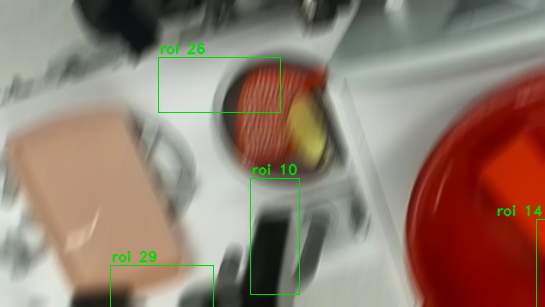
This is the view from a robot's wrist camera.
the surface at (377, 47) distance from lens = 33.5 cm
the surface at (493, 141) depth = 31.6 cm
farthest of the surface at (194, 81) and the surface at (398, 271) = the surface at (194, 81)
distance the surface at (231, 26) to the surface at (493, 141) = 46.4 cm
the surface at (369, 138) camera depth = 34.3 cm
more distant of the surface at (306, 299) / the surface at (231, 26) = the surface at (306, 299)
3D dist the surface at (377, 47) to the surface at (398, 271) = 12.0 cm
